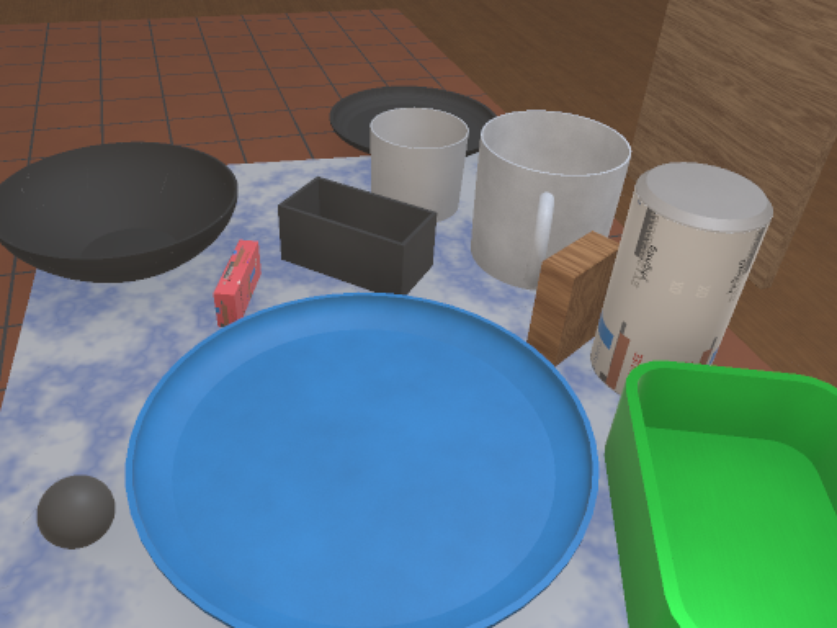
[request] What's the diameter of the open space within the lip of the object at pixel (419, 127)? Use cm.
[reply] 7
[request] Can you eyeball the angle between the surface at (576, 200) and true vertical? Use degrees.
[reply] 1
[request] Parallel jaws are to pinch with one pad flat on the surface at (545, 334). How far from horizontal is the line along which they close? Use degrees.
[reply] 0
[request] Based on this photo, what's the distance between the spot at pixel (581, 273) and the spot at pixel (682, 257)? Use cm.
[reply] 6
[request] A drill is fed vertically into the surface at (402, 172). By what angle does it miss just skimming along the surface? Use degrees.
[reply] 2
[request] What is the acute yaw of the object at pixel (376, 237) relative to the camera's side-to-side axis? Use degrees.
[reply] 27
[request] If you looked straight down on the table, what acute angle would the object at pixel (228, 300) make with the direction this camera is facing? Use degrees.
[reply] 1
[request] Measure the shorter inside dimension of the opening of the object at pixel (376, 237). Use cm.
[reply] 4
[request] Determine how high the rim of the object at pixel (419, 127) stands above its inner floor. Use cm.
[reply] 6
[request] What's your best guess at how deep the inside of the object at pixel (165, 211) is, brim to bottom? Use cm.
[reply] 5
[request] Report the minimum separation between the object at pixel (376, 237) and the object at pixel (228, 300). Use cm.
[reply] 2
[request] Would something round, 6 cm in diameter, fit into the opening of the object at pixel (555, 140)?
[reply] Yes.
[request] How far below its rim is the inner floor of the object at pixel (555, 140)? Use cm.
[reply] 9
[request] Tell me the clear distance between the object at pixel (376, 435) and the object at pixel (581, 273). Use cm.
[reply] 1
